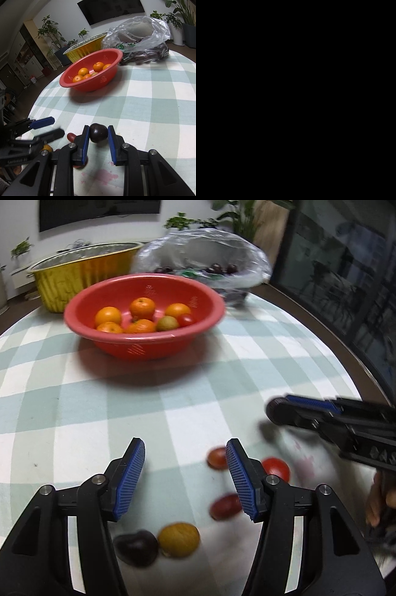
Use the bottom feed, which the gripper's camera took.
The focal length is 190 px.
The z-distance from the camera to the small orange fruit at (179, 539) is 9.0 centimetres.
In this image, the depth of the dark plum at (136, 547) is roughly 8.2 centimetres.
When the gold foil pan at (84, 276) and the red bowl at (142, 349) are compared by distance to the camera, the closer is the red bowl.
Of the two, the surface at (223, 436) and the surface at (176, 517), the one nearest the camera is the surface at (176, 517).
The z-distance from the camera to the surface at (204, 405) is 18.4 centimetres.
